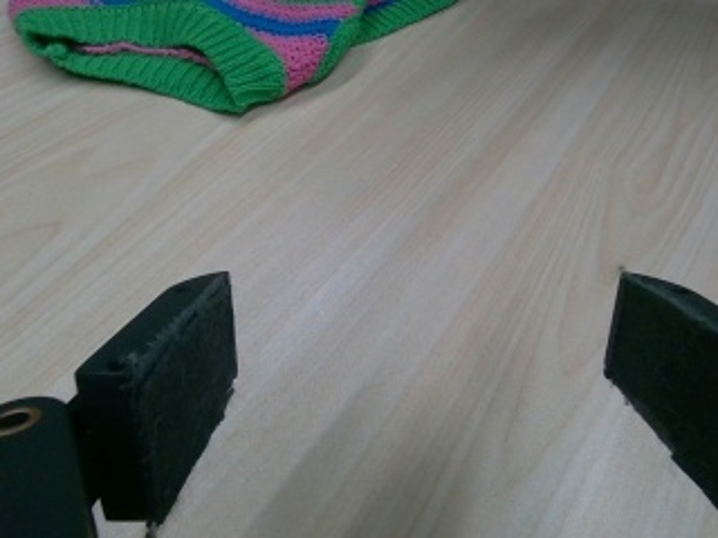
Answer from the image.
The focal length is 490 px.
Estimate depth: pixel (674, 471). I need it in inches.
5.3 inches.
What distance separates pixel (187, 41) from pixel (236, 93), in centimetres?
3.6 centimetres.
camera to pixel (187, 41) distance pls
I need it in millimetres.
213 millimetres.
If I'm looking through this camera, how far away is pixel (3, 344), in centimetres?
14.8 centimetres.
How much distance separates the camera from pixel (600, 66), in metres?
0.244 metres.
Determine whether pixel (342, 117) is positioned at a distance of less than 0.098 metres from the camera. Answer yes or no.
No.
